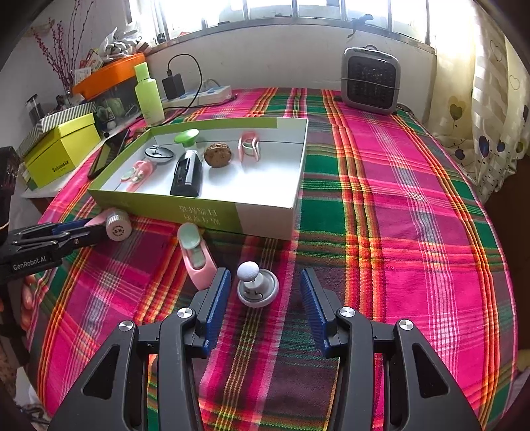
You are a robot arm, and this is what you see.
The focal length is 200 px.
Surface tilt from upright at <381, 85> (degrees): 7°
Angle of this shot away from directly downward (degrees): 42°
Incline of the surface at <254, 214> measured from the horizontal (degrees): 90°
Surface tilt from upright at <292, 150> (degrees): 88°
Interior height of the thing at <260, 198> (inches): 1.4 inches
